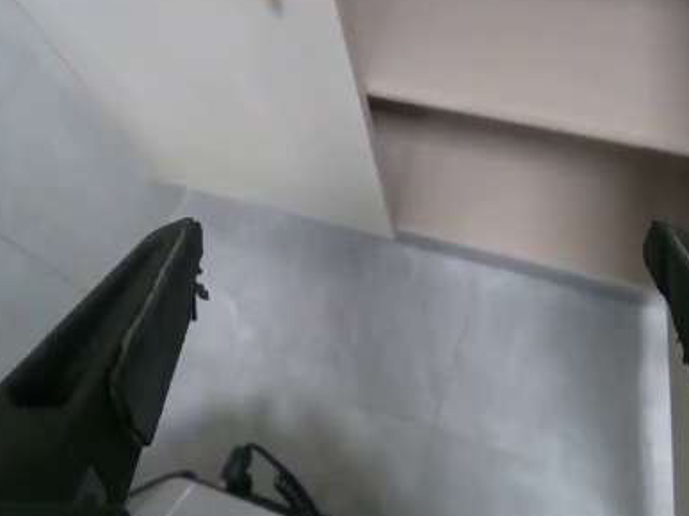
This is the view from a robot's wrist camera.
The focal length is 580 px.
I need to know: is the spot at pixel (502, 319) nearer the camera than the spot at pixel (397, 70) is? Format: JSON
=> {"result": false}
Does the spot at pixel (230, 413) fall at a range of less than 220 cm from the camera? Format: JSON
=> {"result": true}
How far off is the spot at pixel (581, 433) from whoever took this picture, in cm? Format: JSON
=> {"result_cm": 76.8}
How far back from the lens is the spot at pixel (173, 201), in cm? Format: JSON
=> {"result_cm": 99.0}
Could you check if the spot at pixel (597, 500) is closer to the camera than 100 cm? Format: JSON
=> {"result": true}
What distance is the spot at pixel (353, 331) from the camera at, in cm? Format: JSON
=> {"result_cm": 90.7}
Distance from the spot at pixel (353, 331) to the spot at pixel (597, 500), in cm? Format: JSON
=> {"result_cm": 40.6}
